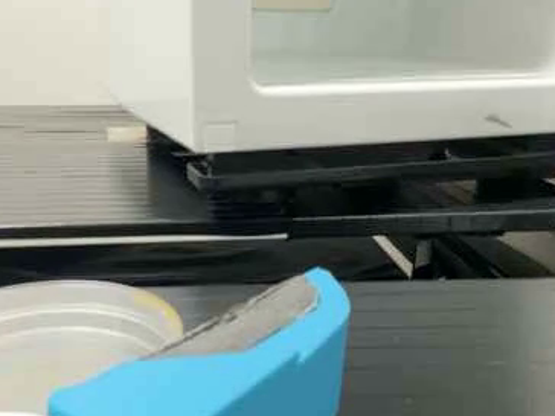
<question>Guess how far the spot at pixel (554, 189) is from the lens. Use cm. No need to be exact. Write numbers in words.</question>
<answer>forty-eight centimetres</answer>
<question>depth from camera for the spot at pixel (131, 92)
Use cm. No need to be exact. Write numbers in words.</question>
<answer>fifty-five centimetres</answer>
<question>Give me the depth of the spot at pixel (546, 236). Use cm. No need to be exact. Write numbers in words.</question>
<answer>forty-seven centimetres</answer>
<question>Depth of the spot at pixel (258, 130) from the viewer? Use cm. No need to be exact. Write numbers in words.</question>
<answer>forty-one centimetres</answer>
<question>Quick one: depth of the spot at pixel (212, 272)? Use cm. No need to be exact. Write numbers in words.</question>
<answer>forty-four centimetres</answer>
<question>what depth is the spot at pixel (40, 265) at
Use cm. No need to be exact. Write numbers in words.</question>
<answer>forty-two centimetres</answer>
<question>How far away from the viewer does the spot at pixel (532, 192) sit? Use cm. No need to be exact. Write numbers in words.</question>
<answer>forty-eight centimetres</answer>
